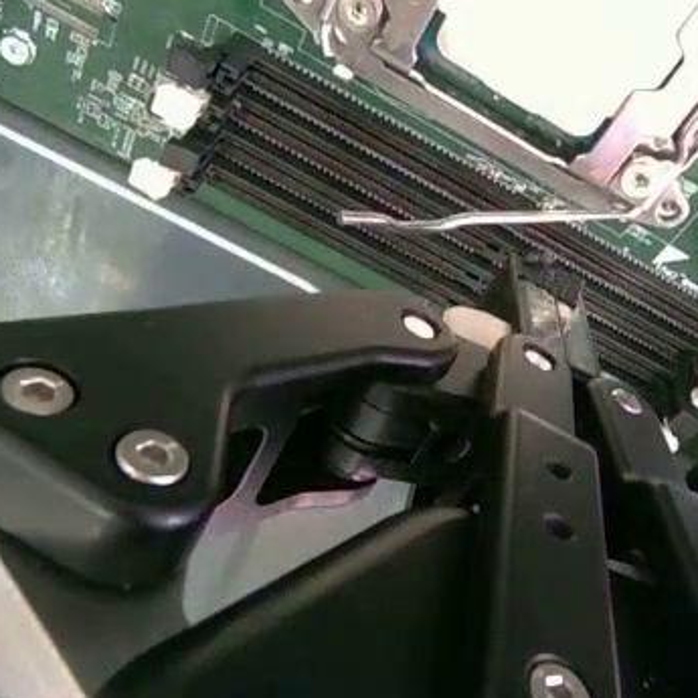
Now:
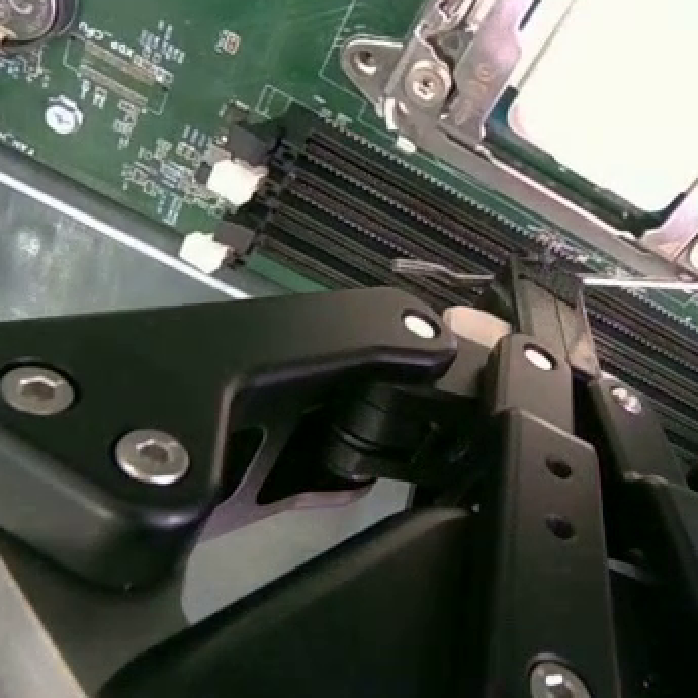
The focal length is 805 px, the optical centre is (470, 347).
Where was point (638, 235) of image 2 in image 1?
[569, 161]
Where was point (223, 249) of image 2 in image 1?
[171, 176]
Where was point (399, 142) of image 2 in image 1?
[337, 70]
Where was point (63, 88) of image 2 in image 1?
[16, 19]
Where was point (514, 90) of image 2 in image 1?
[443, 14]
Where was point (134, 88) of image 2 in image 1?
[84, 18]
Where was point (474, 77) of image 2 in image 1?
[404, 2]
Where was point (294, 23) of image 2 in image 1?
out of view
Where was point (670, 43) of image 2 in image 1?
out of view
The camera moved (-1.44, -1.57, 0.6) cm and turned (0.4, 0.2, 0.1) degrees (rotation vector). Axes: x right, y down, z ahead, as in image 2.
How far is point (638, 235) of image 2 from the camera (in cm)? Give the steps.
Match in image 1: (569, 161)
Lens distortion: small
Without the rotation = (569, 161) rotated by (-0.4, -0.2, -0.1) degrees = (566, 167)
Disparity in x = 566 - 638 = -72 px
Pixels from centre = 566 - 470 = 96 px
Depth = (focal length * move right - pixels from centre * move ahead) / disparity = (805 * (-1.44) - 96 * 0.6) / (-72) = (-1159.2 - 57.6) / (-72) = -1216.8 / (-72) = 16.9 cm
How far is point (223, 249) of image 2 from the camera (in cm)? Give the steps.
Match in image 1: (171, 176)
Lens distortion: small
Without the rotation = (171, 176) rotated by (-0.4, -0.2, -0.1) degrees = (168, 182)
Disparity in y = 182 - 249 = -67 px
Pixels from centre = 182 - 347 = -165 px
Depth = (focal length * move down - pixels from centre * move ahead) / disparity = (805 * (-1.57) - (-165) * 0.6) / (-67) = (-1263.85 - (-99)) / (-67) = -1164.85 / (-67) = 17.4 cm
